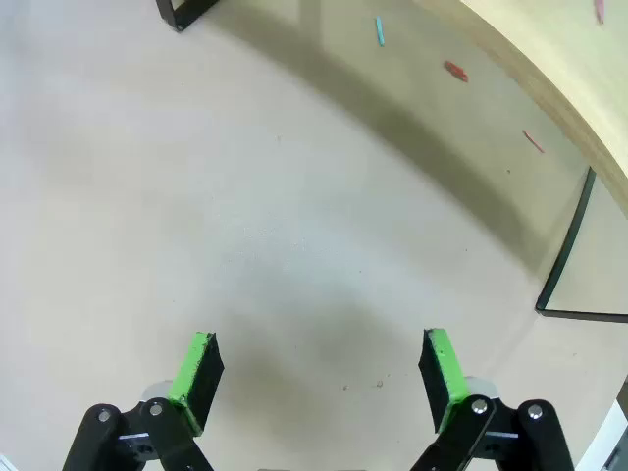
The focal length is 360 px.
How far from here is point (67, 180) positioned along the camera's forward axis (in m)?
0.225

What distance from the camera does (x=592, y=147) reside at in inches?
4.28

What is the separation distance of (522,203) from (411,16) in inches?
7.78

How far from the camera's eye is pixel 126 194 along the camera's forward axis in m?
0.230

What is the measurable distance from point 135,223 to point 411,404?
24.3 cm

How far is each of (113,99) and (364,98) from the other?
20.0 cm

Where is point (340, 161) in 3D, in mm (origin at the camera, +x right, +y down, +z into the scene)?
(19, -58, 251)

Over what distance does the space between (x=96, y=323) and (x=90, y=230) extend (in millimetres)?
68

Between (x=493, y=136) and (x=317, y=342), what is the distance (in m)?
0.224

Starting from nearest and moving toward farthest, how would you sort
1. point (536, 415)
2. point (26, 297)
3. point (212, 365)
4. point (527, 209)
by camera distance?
1. point (536, 415)
2. point (212, 365)
3. point (26, 297)
4. point (527, 209)

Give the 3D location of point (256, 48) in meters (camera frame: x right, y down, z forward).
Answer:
(-0.045, -0.154, 0.251)

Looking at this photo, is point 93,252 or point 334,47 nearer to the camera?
point 93,252

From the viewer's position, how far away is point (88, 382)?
0.214m

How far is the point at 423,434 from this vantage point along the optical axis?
0.791 ft

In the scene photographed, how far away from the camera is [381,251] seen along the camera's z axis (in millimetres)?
249

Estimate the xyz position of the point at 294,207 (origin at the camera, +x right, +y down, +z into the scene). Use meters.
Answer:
(-0.013, -0.024, 0.244)

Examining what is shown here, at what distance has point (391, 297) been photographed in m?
0.247

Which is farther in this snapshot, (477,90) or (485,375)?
(477,90)

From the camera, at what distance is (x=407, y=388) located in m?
0.243

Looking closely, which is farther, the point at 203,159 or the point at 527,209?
the point at 527,209

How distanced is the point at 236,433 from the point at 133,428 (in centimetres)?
16.8

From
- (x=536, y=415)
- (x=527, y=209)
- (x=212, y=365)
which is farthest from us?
(x=527, y=209)

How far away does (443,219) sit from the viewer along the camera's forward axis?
25.7 cm
